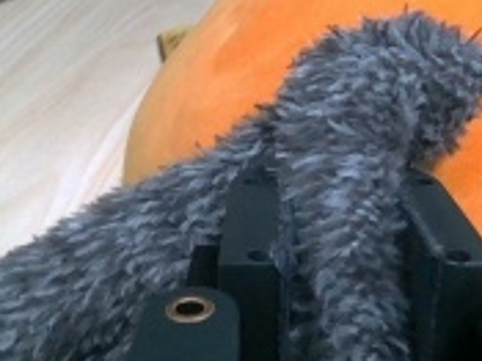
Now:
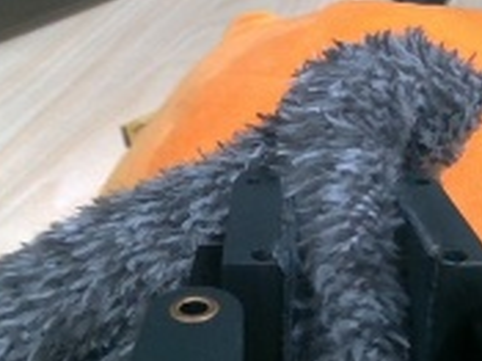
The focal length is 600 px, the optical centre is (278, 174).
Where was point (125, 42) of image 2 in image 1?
[67, 25]
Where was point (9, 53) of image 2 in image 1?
out of view
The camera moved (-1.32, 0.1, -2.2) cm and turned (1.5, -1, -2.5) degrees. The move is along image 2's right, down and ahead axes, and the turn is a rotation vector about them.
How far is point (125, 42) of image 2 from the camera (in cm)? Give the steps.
Same point in image 1: (67, 25)
Lens distortion: small
Corrected for the turn = (67, 25) rotated by (-1.5, 1, 2.5) degrees = (86, 34)
Parallax in x = 86 - 125 = -39 px
Pixels from centre = 86 - 278 = -192 px
Depth = (focal length * move right - pixels from centre * move ahead) / parallax = (600 * (-1.32) - (-192) * (-2.2)) / (-39) = (-792 - 422.4) / (-39) = -1214.4 / (-39) = 31.1 cm
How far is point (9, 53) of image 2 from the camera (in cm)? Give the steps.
Same point in image 1: out of view, so can't triangulate
Depth by eye ≈ 29.4 cm
